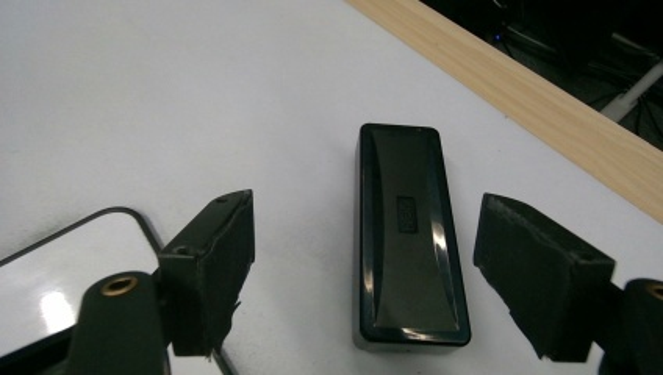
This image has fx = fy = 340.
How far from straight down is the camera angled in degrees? 32°
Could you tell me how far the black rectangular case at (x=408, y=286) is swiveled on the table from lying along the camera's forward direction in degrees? 2°
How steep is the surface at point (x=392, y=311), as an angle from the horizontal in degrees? 2°
